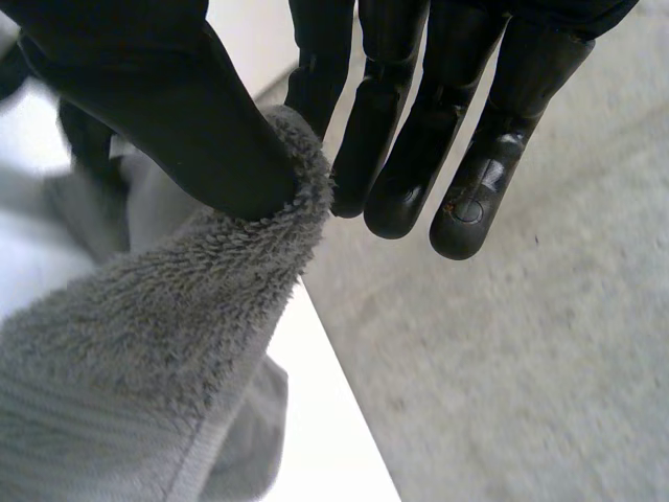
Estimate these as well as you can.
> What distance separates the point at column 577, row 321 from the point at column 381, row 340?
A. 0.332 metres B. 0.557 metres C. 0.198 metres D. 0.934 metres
A
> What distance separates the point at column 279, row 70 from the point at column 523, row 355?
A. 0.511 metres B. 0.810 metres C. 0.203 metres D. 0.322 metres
B
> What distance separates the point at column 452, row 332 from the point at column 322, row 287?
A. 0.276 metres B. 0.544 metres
A
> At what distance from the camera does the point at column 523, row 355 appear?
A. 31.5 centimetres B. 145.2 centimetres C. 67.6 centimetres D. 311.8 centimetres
C
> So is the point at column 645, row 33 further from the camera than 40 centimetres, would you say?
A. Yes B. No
A
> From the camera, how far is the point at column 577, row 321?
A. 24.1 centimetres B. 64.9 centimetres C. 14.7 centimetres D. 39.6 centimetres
B
